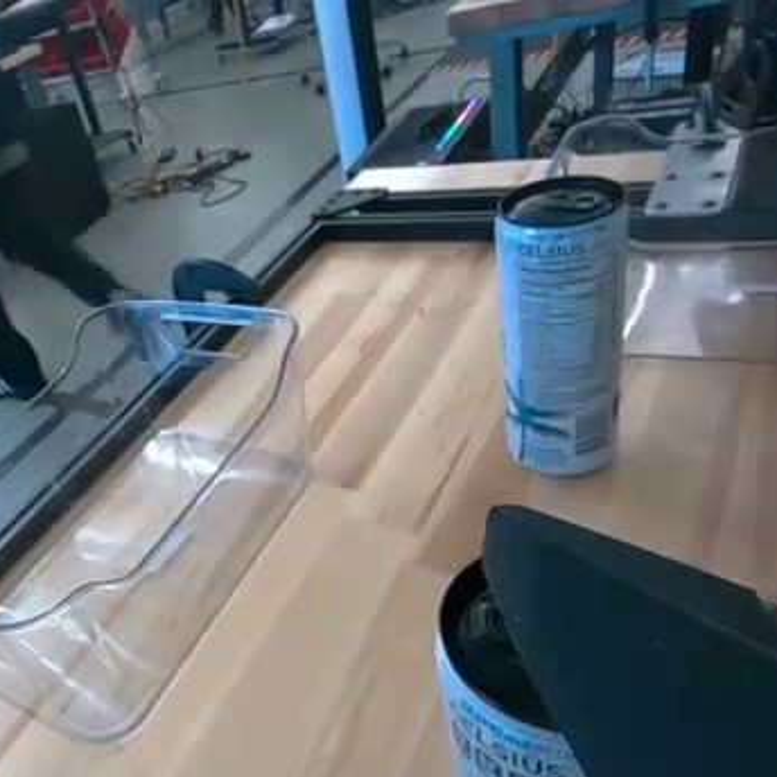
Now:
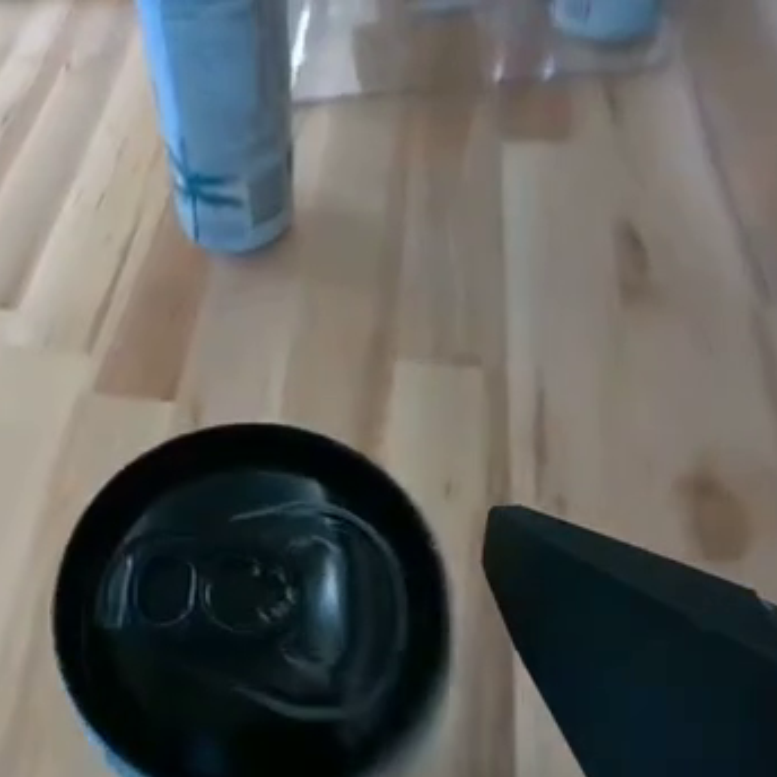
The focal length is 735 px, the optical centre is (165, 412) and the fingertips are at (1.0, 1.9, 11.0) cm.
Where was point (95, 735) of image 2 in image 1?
[459, 681]
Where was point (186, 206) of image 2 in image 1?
[516, 431]
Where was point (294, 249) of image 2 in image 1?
[613, 480]
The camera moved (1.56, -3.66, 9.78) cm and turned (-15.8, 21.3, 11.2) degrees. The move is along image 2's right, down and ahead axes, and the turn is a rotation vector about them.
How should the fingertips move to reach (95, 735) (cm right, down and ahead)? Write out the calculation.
Match in image 1: (459, 681)
Lens distortion: small
Corrected for the turn = (459, 681) rotated by (15.8, -21.3, -11.2) degrees = (186, 426)
Disparity in y = 426 - 735 = -309 px
Pixels from centre = 426 - 412 = 14 px
Depth = (focal length × move down - pixels from centre × move ahead) / disparity = (735 × (-3.66) - 14 × 9.78) / (-309) = (-2690.1 - 136.92) / (-309) = -2827.02 / (-309) = 9.1 cm
Right of the camera = (x - centre x) × depth / focal length = (95 - 165) × 9.1 / 735 = -0.9 cm
Down from the camera = (y - centre y) × depth / focal length = (735 - 412) × 9.1 / 735 = 4.0 cm
Offset = (right, down, depth) - fingertips = (-0.9, 4.0, 9.1) - (1.0, 1.9, 11.0) = (-1.9, 2.1, -1.9) cm
Is that point where the fingertips would close? maybe
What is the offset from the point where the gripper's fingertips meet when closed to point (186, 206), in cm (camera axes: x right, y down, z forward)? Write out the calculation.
Match in image 1: (516, 431)
Lens distortion: small, but the shift is too small to rely on once the turn is undone
Estimated depth ≈ 33.7 cm
Right of the camera = (x - centre x) × depth / focal length = (186 - 165) × 33.7 / 735 = 1.0 cm
Down from the camera = (y - centre y) × depth / focal length = (206 - 412) × 33.7 / 735 = -9.4 cm
Offset = (right, down, depth) - fingertips = (1.0, -9.4, 33.7) - (1.0, 1.9, 11.0) = (0.0, -11.3, 22.7) cm
Is that point where the fingertips would close? no
